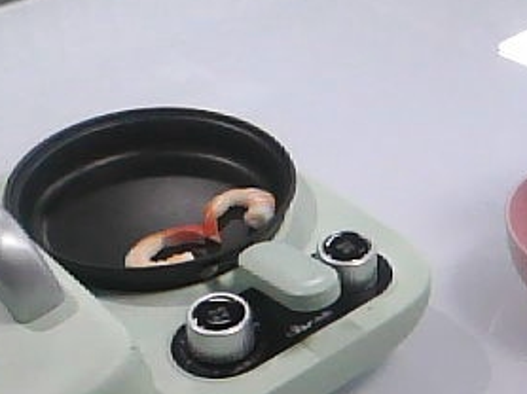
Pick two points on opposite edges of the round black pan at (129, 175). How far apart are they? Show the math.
Actual span ~ 16.3 cm
Opposite edges: (4, 199), (290, 199)
Apparent span = 290 - 4 = 286 px
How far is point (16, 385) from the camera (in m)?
0.373
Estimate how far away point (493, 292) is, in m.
0.598
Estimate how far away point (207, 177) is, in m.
0.595
